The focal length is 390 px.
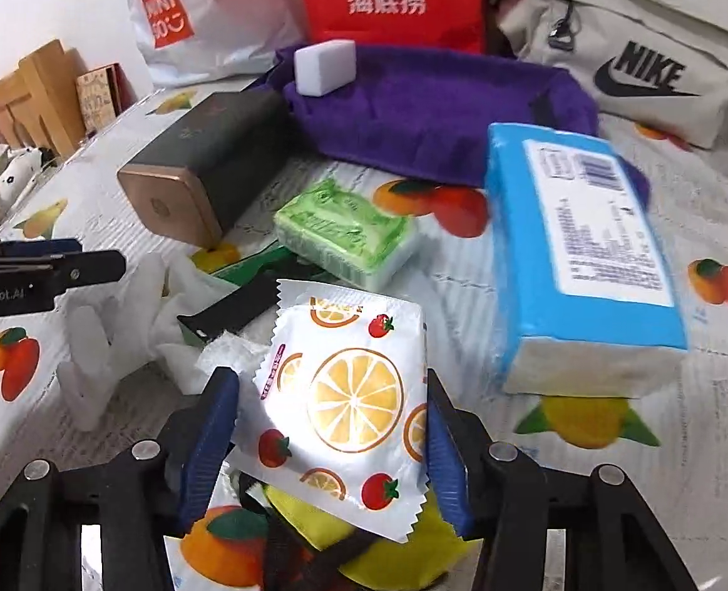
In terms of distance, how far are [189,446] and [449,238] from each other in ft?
0.669

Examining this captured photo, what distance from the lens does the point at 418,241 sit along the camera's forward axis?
22.4 cm

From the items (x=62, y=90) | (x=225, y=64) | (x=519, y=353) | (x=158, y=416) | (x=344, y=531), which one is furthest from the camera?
(x=62, y=90)

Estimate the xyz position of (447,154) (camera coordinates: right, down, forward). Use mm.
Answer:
(61, -99, 256)

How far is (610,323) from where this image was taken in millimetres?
133

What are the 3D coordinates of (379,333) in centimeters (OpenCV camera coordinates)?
(0.5, 1.1, 11.5)

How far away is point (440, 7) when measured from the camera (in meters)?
0.345

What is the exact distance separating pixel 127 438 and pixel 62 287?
88mm

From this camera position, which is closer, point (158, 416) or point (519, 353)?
point (519, 353)

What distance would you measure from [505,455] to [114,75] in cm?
99.0

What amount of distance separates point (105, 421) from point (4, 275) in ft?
0.351

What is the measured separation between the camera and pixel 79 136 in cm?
73.6

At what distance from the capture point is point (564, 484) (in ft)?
0.233

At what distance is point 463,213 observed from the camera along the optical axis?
0.255 meters

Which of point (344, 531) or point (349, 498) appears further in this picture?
point (344, 531)

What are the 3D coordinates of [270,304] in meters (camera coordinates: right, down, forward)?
(-0.048, 0.005, 0.197)

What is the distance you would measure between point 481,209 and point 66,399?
295mm

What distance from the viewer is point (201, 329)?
6.73 inches

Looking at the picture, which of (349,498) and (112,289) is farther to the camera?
(112,289)

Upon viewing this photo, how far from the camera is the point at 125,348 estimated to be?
0.163 meters

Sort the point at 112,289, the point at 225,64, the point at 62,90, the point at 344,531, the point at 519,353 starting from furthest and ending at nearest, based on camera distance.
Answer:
the point at 62,90 > the point at 225,64 > the point at 112,289 > the point at 519,353 > the point at 344,531

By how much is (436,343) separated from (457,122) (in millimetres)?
230

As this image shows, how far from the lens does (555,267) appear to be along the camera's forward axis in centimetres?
14.9
